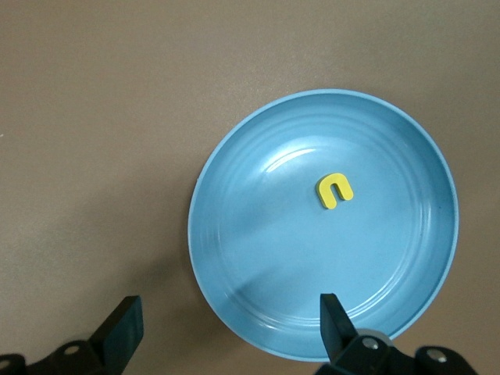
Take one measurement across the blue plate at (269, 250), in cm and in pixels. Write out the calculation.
Actual size ≈ 19.3 cm
Opposite edges: (193, 265), (452, 180)
Size in pixels = sqrt((452 - 193)^2 + (265 - 180)^2) = 273 px
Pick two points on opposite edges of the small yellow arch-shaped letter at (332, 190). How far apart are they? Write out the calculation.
Actual size ≈ 2.3 cm
Opposite edges: (319, 197), (347, 183)
Size in pixels = sqrt((347 - 319)^2 + (197 - 183)^2) = 31 px
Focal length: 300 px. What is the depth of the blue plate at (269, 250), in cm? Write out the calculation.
Distance from the camera = focal length * actual size / size in pixels = 300 * 19.3 / 273 = 21.2 cm
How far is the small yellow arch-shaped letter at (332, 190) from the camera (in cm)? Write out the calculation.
Distance from the camera = focal length * actual size / size in pixels = 300 * 2.3 / 31 = 22.3 cm
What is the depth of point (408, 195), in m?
0.23
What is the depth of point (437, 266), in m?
0.23
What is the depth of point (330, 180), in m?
0.22
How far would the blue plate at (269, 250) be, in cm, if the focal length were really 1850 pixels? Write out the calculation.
Distance from the camera = focal length * actual size / size in pixels = 1850 * 19.3 / 273 = 130.8 cm
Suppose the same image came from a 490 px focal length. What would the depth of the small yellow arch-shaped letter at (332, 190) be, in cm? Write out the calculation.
Distance from the camera = focal length * actual size / size in pixels = 490 * 2.3 / 31 = 36.4 cm
